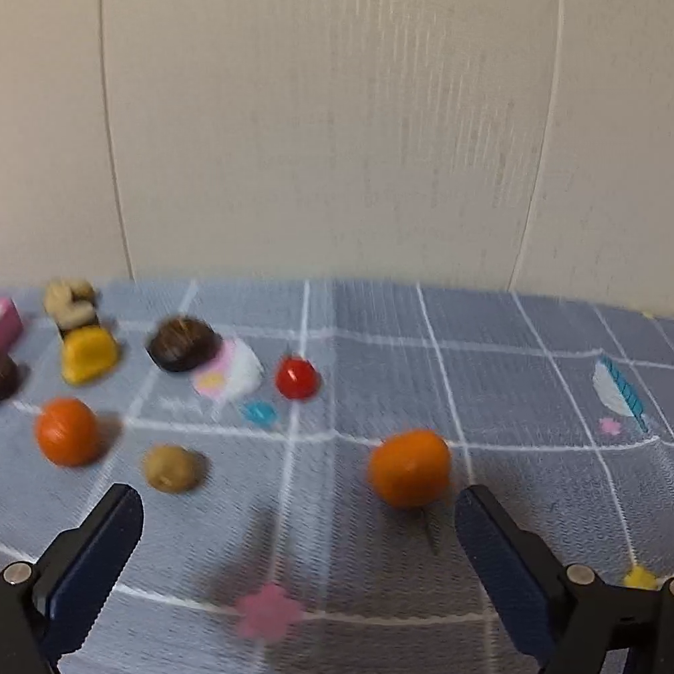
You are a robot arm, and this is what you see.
(1) Someone meant to say 'the right one' of the small tan fruit at (170, 467) and the red cherry tomato at (295, 377), as the camera sees them, but said 'the left one' by mistake. Which did they intend, the small tan fruit at (170, 467) or the red cherry tomato at (295, 377)?
Solution: the red cherry tomato
(2) If the image were spun a whole turn in its own plane, would the small tan fruit at (170, 467) lie to the right or left of the red cherry tomato at (295, 377)?
Solution: left
